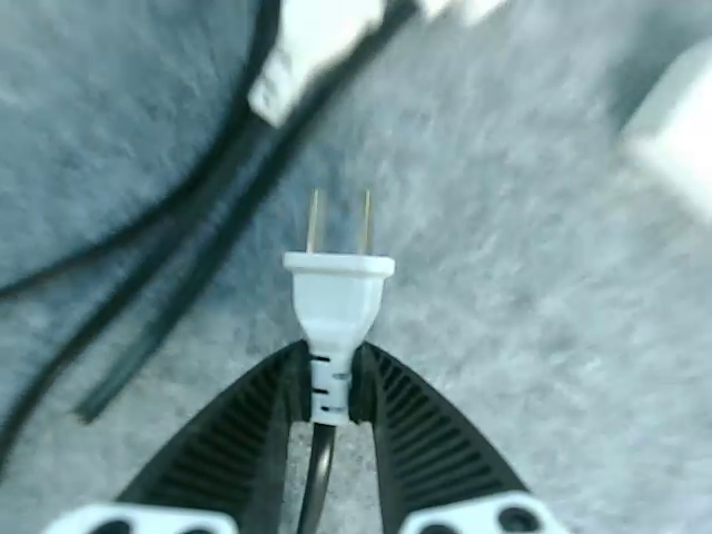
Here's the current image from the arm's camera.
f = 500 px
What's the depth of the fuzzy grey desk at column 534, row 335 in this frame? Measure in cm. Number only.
15.1
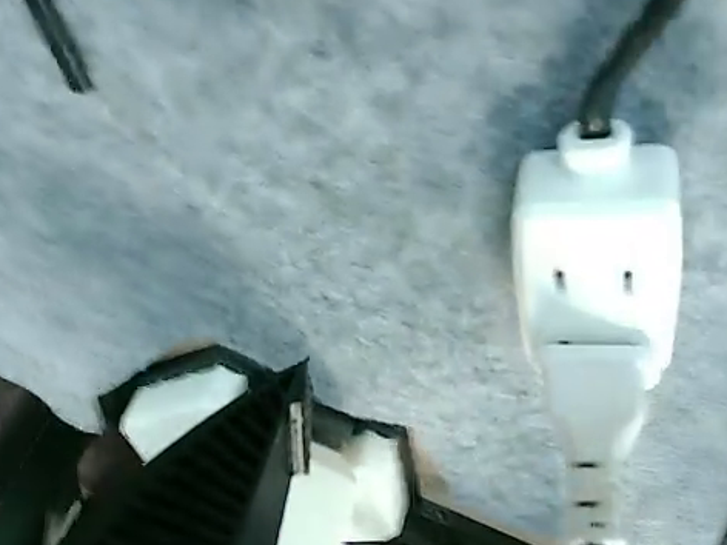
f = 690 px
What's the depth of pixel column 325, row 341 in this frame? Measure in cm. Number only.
18.7
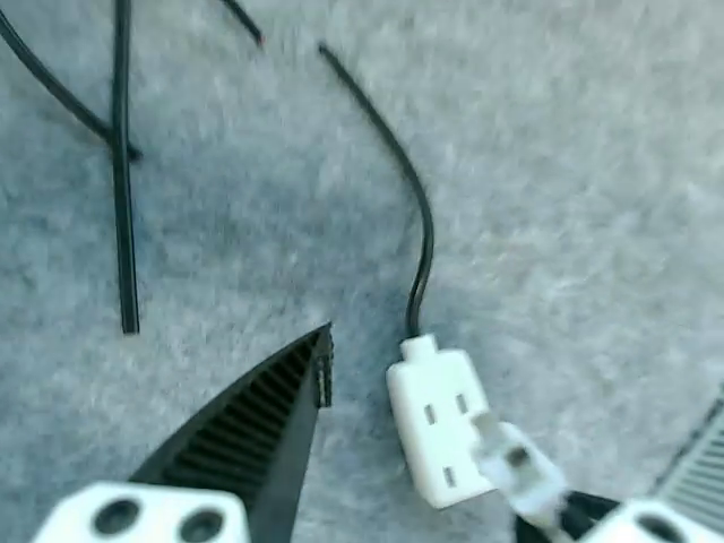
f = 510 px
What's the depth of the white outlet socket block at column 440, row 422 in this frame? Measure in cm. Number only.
17.6
